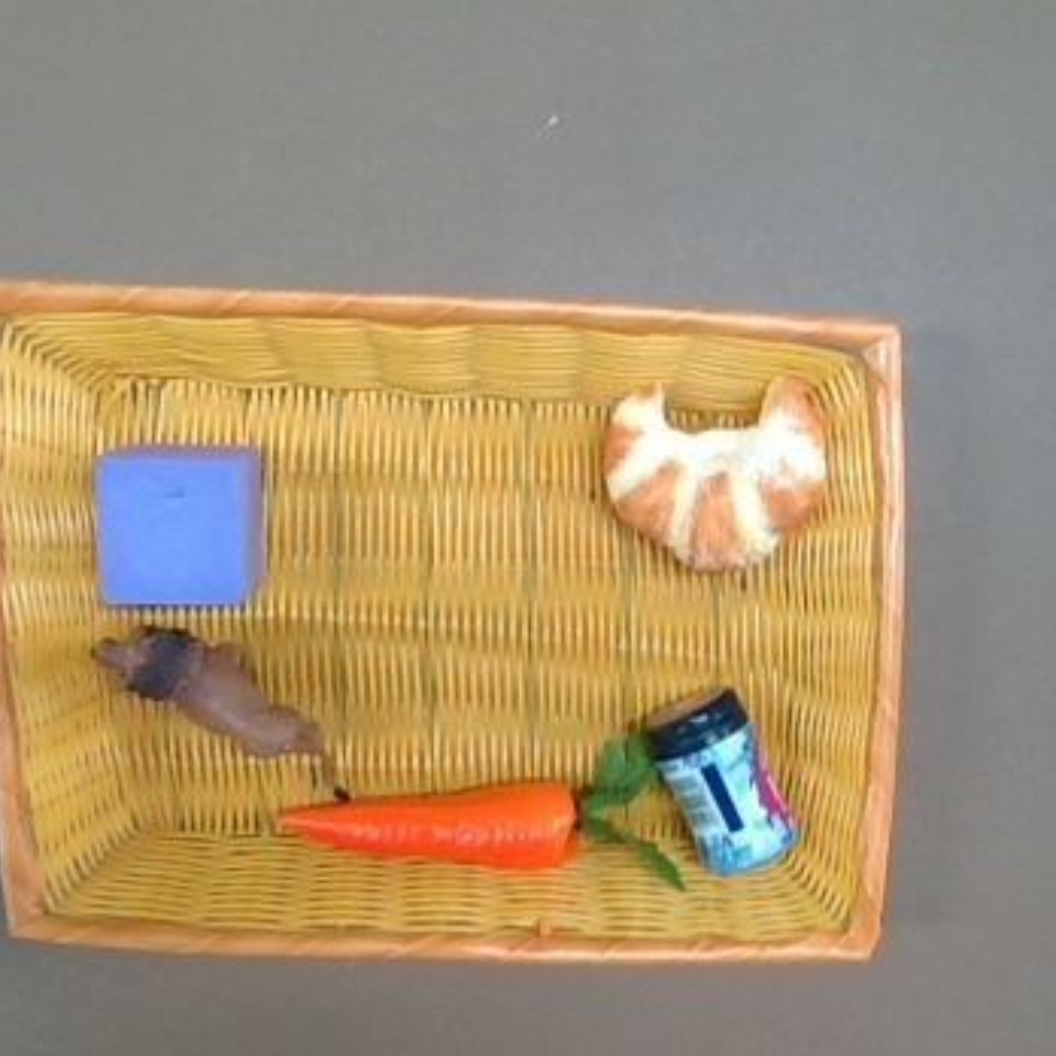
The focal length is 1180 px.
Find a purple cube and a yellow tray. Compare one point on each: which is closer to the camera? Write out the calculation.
Purple cube: at (183, 523), depth ≈ 49.0 cm
Yellow tray: at (459, 611), depth ≈ 56.6 cm
Comparison: 49.0 < 56.6
Answer: purple cube
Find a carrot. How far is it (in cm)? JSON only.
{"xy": [526, 823], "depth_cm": 54.8}
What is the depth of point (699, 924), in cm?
54.5
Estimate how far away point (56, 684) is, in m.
0.52
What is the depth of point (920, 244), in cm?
55.3
